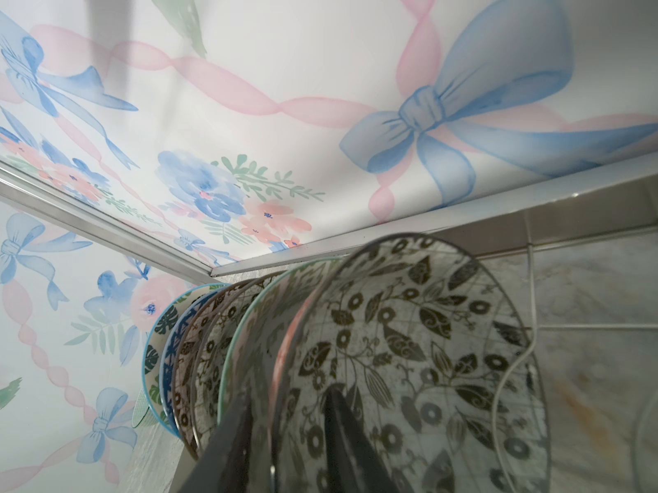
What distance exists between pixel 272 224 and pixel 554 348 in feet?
1.077

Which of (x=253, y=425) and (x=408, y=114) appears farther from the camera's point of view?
(x=408, y=114)

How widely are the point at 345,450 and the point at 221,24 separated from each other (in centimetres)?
23.0

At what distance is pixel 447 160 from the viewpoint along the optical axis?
23.0 cm

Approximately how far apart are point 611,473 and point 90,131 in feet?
1.711

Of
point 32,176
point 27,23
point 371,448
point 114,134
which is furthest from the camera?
point 32,176

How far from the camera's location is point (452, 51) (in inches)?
6.56

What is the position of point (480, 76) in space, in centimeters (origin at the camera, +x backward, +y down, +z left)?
(-17.5, -9.2, -8.5)

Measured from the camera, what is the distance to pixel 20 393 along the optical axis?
1.536 ft

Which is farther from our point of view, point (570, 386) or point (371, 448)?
point (570, 386)

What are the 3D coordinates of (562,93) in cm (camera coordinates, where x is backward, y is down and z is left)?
(-17.4, -7.9, -12.6)

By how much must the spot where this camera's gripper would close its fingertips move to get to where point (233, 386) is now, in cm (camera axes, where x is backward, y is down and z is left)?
(-0.7, -0.1, 2.1)

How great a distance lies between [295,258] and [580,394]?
1.067 ft

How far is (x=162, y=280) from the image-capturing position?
0.679m

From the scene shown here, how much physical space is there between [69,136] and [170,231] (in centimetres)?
26.0

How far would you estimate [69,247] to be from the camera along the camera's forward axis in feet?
1.819

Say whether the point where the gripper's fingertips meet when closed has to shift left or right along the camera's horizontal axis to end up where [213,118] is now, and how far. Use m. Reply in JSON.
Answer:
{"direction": "left", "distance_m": 0.097}

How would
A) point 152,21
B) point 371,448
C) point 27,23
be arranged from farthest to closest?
point 27,23 > point 152,21 > point 371,448

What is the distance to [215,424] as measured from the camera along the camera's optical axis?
0.134 meters

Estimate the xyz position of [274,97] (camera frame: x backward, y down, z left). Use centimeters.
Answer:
(-21.8, -11.2, 4.6)

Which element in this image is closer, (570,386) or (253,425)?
(253,425)

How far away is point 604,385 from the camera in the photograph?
14.3 centimetres

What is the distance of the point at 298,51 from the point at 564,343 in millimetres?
218

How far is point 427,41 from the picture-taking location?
165mm

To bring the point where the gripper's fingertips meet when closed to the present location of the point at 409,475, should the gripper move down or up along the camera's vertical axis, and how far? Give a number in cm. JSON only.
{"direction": "down", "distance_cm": 4.7}

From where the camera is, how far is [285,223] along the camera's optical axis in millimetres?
389

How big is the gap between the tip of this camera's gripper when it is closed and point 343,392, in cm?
4.7
